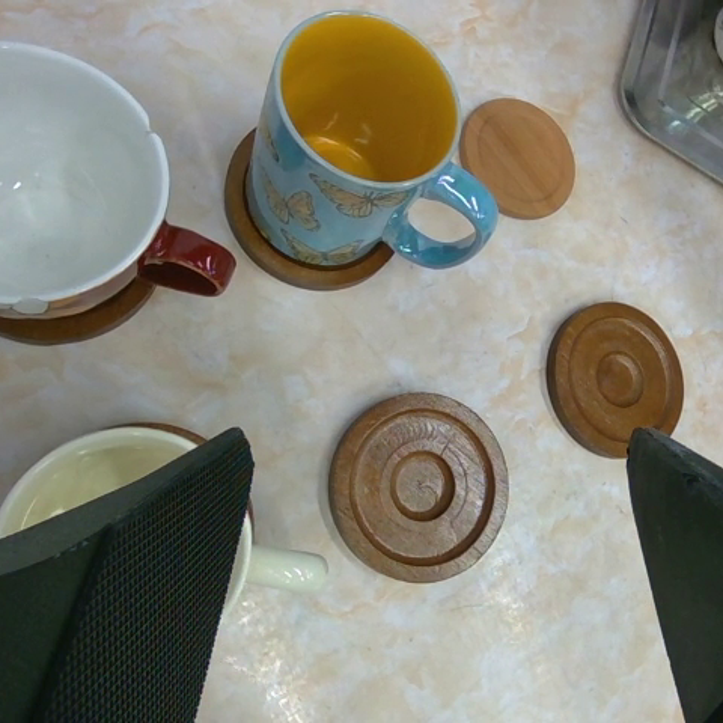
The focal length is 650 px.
Measured left/right from the fingertips, the blue mug sits 1.7 inches to the left.
Measured left/right from the fingertips, the red handle sits 4.4 inches to the left.
Along the tool axis, the blue mug sits beyond the tool tip by 10.0 inches.
In camera coordinates, the red handle has a depth of 11.2 inches.
